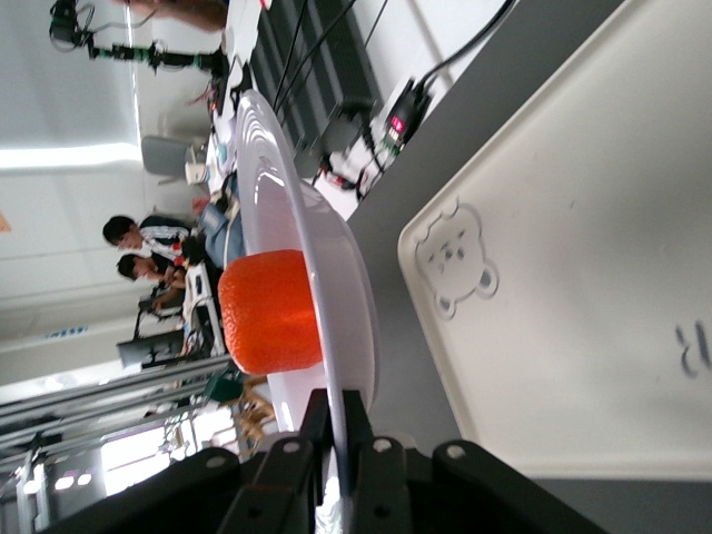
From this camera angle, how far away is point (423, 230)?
462 mm

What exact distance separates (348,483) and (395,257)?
0.408m

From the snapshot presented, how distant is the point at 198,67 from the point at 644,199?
1126 mm

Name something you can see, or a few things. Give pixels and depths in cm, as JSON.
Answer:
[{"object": "plate", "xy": [335, 289], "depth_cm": 15.0}, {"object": "tray", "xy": [579, 279], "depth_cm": 31.2}, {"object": "orange", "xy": [269, 313], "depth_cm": 19.7}]

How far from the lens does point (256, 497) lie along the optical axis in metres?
0.090

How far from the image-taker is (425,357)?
0.498 m

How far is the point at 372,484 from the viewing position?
3.72 inches

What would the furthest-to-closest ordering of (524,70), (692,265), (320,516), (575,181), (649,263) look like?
1. (524,70)
2. (575,181)
3. (649,263)
4. (692,265)
5. (320,516)

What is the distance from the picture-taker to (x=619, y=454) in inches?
11.88

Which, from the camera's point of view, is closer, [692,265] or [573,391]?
[692,265]

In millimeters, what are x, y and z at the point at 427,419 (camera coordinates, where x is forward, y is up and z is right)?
(512, -181, 81)

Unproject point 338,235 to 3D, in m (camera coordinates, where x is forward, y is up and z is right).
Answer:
(0.162, 0.012, -0.008)

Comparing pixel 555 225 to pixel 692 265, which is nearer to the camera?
pixel 692 265

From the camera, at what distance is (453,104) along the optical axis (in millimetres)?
399

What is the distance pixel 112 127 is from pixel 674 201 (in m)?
3.057

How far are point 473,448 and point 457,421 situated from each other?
348 mm

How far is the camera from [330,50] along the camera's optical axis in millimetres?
498

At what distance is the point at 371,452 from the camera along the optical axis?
11.5 centimetres
